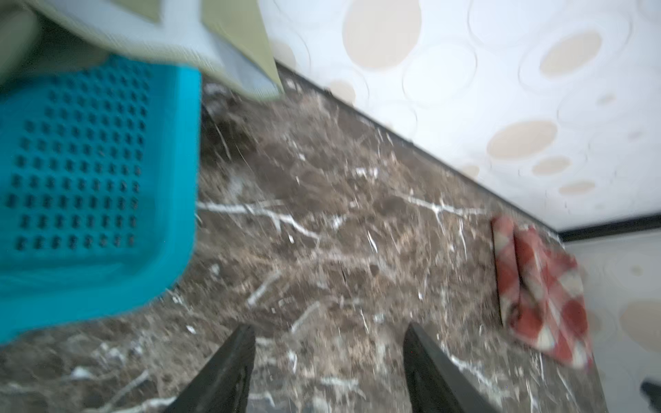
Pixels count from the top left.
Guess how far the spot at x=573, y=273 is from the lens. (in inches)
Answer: 18.9 inches
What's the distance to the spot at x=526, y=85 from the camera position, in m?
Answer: 0.347 metres
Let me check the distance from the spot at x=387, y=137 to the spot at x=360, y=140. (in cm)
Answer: 6.2 centimetres
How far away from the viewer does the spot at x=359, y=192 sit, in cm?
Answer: 34.1 centimetres
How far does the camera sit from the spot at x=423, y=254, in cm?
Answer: 36.4 centimetres
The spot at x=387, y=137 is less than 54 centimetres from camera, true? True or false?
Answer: true
